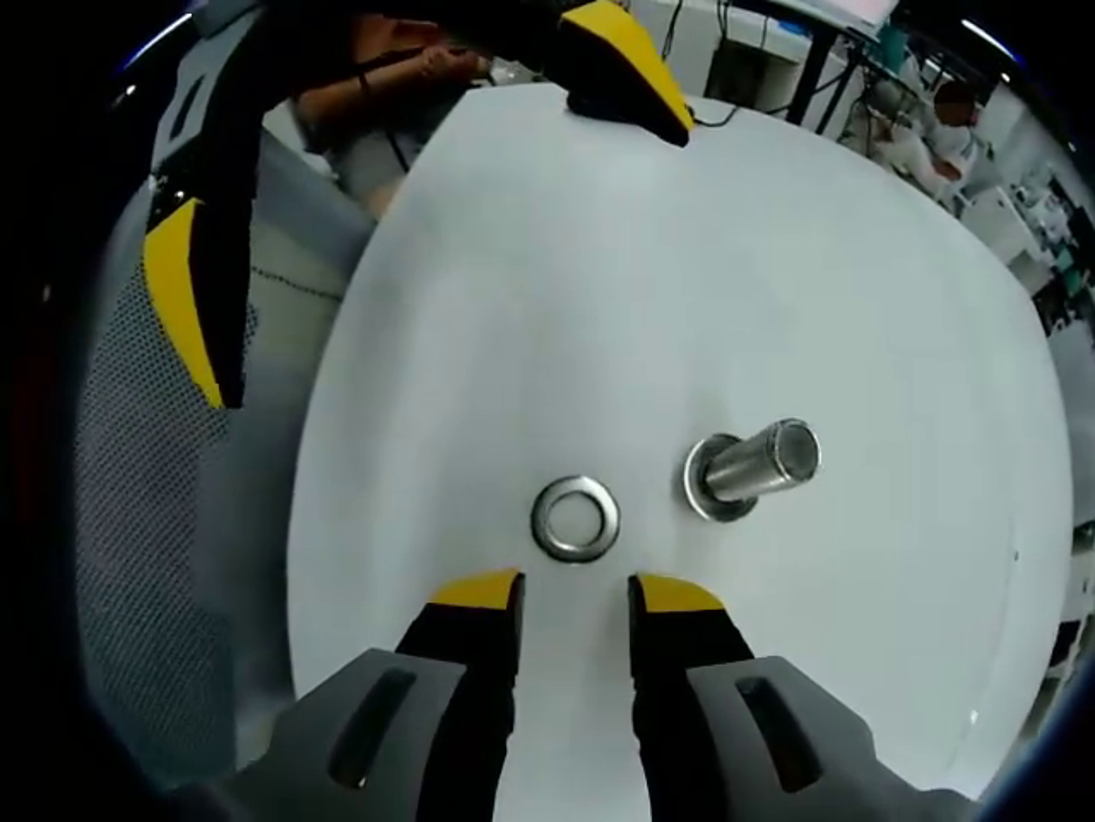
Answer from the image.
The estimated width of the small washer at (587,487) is 1.4 inches.
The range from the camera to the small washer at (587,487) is 5.7 inches.
